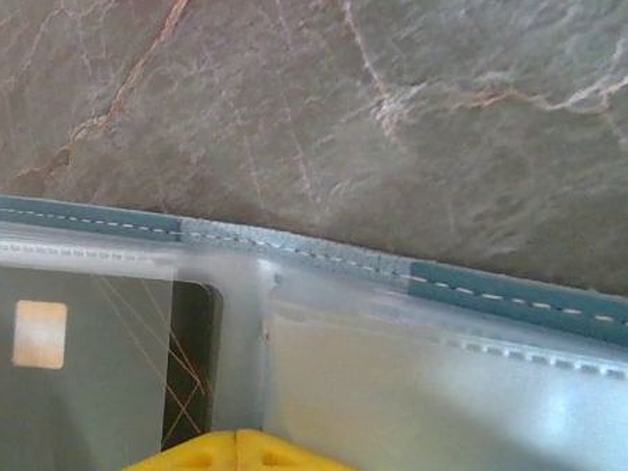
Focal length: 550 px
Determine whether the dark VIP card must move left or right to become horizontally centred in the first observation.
Right
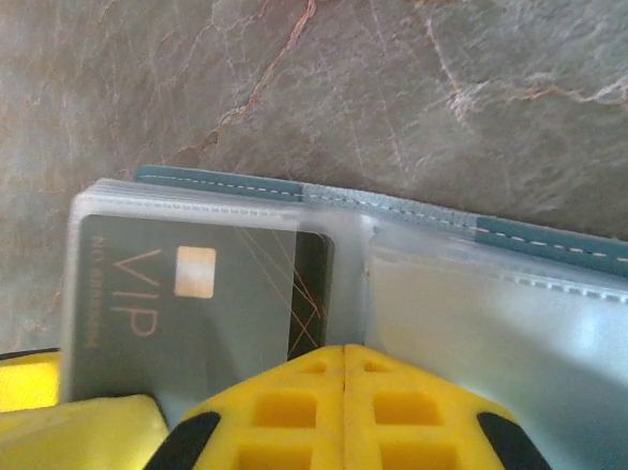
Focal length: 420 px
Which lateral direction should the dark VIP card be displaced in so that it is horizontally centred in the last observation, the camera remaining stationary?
Right
